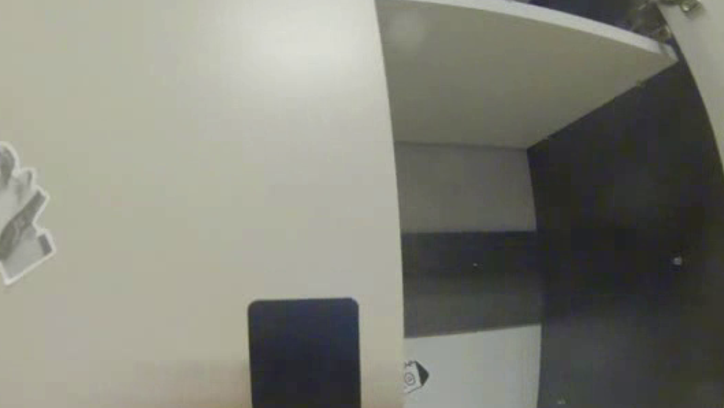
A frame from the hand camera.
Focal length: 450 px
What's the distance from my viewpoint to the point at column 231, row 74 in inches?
5.8 inches
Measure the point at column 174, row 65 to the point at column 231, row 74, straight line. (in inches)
0.9 inches
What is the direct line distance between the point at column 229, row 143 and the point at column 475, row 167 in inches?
16.6 inches
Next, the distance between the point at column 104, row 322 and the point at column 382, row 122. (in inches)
4.7 inches
